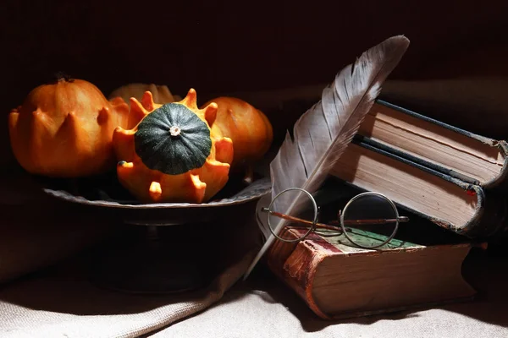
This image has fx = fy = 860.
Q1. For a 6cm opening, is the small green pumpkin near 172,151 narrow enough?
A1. nope

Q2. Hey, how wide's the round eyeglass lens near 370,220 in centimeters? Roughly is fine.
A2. 5

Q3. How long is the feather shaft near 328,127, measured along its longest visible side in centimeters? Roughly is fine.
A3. 26

